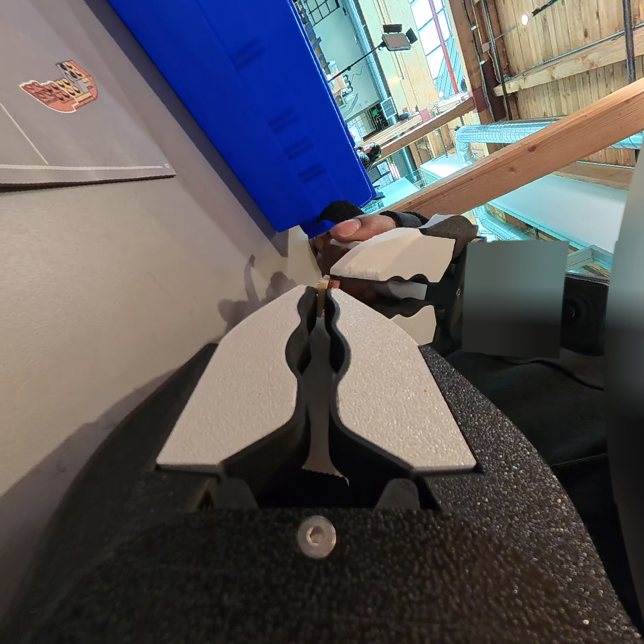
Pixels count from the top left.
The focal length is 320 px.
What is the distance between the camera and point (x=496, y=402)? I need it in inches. 11.1 inches
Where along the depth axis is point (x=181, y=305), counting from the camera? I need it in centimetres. 16.4 centimetres
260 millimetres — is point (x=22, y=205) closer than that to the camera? yep
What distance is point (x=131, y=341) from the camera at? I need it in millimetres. 129 millimetres
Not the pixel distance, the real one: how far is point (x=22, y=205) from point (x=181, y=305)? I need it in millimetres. 70 millimetres
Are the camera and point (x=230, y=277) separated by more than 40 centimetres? nope
